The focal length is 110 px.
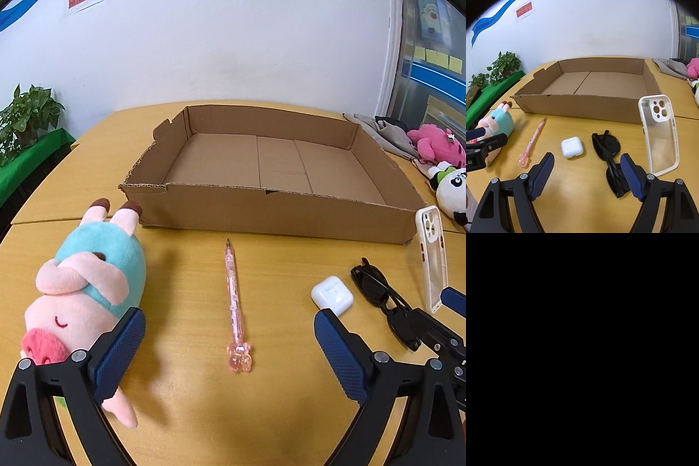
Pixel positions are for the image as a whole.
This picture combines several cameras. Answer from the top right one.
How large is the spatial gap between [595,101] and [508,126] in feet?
0.844

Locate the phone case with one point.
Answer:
(659, 132)

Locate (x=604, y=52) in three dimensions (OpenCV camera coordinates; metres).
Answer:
(0.181, -0.556, 0.835)

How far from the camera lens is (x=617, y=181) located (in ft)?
0.484

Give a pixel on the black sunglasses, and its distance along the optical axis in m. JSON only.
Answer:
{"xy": [607, 145], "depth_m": 0.211}

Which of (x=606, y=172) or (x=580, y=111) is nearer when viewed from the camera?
(x=606, y=172)

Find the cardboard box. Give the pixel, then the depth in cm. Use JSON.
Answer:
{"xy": [579, 107], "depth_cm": 25.6}

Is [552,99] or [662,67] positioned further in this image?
[662,67]

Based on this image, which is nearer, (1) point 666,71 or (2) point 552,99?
(2) point 552,99

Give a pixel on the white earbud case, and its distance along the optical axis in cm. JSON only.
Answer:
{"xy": [572, 147], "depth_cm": 21.1}

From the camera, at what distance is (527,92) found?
391 mm

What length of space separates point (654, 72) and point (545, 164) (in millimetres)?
633

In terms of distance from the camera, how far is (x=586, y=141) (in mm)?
239

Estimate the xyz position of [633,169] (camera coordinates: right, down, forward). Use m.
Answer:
(0.044, 0.045, 0.081)

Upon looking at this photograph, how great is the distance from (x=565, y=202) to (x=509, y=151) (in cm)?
21.1

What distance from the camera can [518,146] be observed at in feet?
0.849

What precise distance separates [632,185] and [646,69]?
409 mm

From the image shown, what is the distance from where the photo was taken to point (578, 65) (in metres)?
0.521

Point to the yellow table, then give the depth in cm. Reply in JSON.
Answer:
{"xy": [586, 206], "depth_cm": 13.8}

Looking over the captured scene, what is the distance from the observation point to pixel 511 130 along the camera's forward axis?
0.294m

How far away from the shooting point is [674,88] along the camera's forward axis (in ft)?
1.140

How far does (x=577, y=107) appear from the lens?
0.257m
